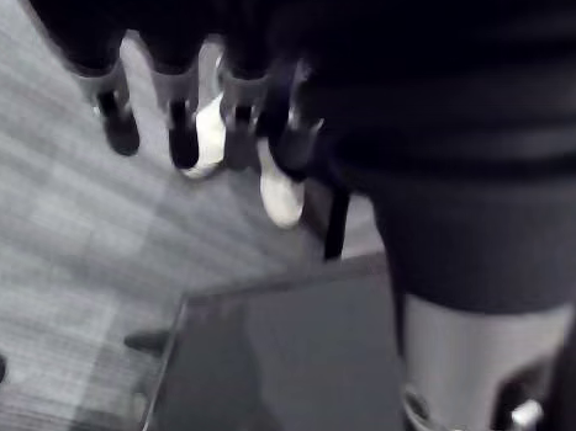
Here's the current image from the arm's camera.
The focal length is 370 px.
At what distance from the camera does pixel x=64, y=147 appear?
A. 16.1 inches
B. 37.2 inches
C. 24.5 inches
C
how far away is pixel x=111, y=415 from the camera in this shot
A. 41.8 inches
B. 23.1 inches
B
which of pixel x=121, y=346 and pixel x=163, y=163 does the camera see from farther away
A. pixel x=163, y=163
B. pixel x=121, y=346
A
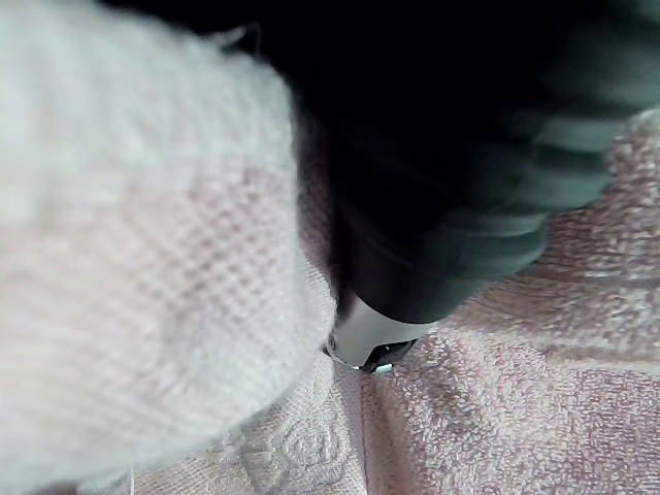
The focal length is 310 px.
At what distance from the camera does pixel x=164, y=341 appear?
A. 4.4 inches
B. 8.1 inches
C. 1.3 inches
D. 2.4 inches
D
how far away is pixel x=59, y=202 from the camera in this shot
A. 1.8 inches
B. 1.1 inches
A
which of pixel x=473, y=281 and pixel x=44, y=358 does the camera see from farther away
A. pixel x=44, y=358
B. pixel x=473, y=281
B
